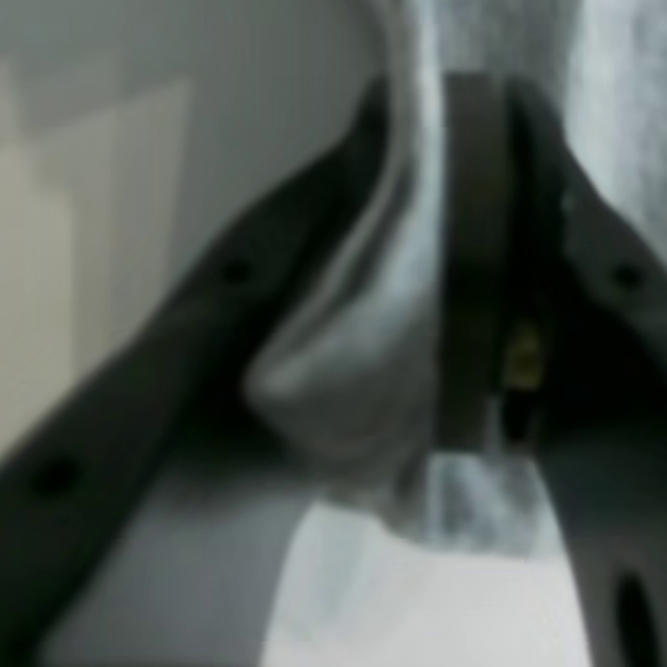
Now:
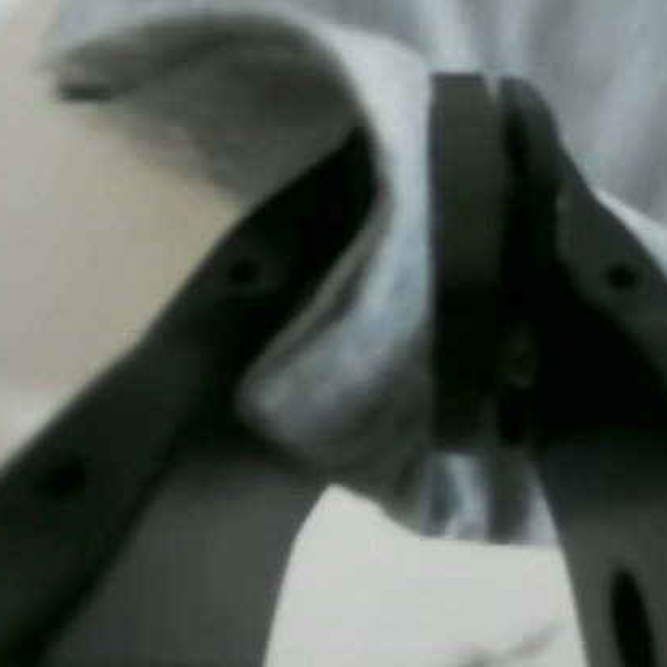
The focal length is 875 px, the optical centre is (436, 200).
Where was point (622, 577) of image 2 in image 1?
on the gripper
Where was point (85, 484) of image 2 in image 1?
on the gripper
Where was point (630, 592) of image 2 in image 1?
on the gripper
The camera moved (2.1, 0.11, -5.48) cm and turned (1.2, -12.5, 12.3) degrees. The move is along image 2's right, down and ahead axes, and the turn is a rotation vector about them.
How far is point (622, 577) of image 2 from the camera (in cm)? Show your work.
In image 1: it moves with the camera, so can't triangulate
Depth ≈ 8.2 cm
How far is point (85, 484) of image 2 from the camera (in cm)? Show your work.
In image 1: it moves with the camera, so can't triangulate
Depth ≈ 6.3 cm
